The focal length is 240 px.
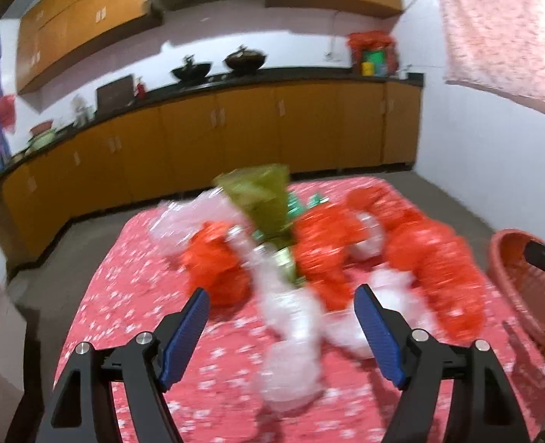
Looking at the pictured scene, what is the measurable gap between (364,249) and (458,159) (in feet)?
5.15

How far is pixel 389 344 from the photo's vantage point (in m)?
0.07

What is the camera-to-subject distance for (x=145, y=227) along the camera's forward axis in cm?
39.0

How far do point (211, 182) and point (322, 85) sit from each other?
1004 mm

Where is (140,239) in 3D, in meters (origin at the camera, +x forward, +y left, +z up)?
(0.357, 0.227, -0.029)

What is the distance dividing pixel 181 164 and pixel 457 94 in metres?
1.95

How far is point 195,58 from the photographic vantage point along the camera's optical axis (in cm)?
153.6

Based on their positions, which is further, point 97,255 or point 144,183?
point 144,183

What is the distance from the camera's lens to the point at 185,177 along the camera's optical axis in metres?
1.55

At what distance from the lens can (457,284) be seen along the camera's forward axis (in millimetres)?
161

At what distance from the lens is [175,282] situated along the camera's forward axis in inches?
10.49

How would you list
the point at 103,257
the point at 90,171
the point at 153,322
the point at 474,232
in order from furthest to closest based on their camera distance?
the point at 90,171, the point at 103,257, the point at 474,232, the point at 153,322

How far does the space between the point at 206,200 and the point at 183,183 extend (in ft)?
4.58

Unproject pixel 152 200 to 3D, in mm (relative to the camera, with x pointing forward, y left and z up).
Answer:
(1659, 932, 170)

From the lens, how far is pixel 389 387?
0.14 meters

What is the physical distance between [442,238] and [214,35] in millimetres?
2113

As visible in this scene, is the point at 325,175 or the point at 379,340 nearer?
the point at 379,340

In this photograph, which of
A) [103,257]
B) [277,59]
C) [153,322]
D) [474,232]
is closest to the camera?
[153,322]

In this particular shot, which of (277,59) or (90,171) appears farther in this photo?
(277,59)

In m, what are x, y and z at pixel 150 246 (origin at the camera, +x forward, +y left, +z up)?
(0.336, 0.194, -0.039)

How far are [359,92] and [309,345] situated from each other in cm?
165.7

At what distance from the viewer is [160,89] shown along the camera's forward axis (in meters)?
1.62

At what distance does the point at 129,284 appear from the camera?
0.873 feet
